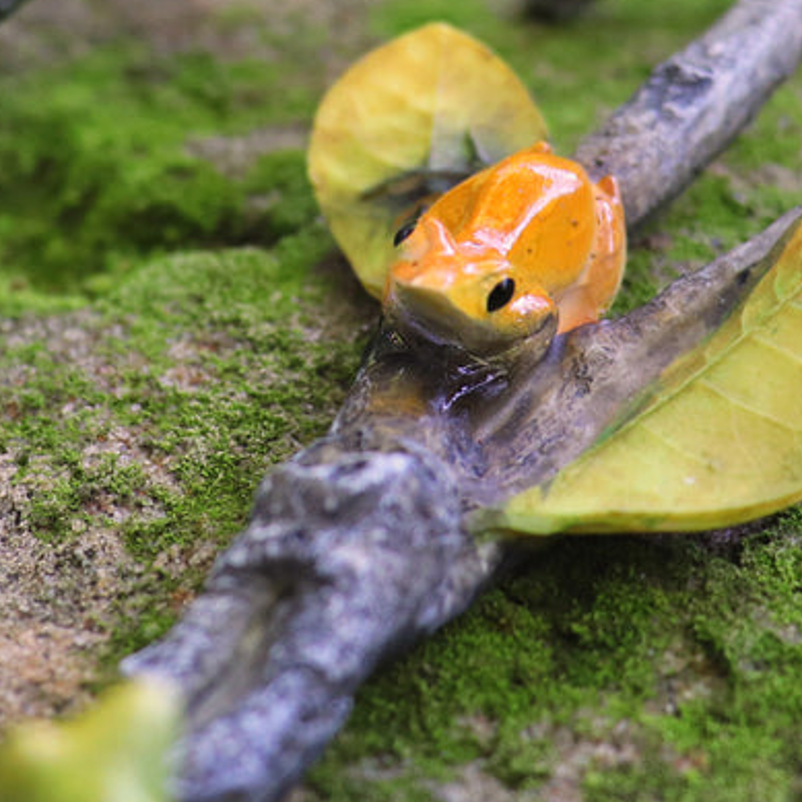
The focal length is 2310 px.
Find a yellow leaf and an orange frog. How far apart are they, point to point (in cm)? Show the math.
Yellow leaf: at (798, 357), depth ≈ 16.6 cm
Orange frog: at (510, 256), depth ≈ 17.2 cm
Gap in the image plane ≈ 2.1 cm
Depth gap = 17.2 - 16.6 = 0.6 cm
Distance = sqrt(gap in the image plane^2 + depth gap^2) = sqrt(2.1^2 + 0.6^2) = 2.2 cm
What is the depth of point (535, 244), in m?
0.174
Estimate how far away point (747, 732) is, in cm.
16.1
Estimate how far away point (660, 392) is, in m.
0.169
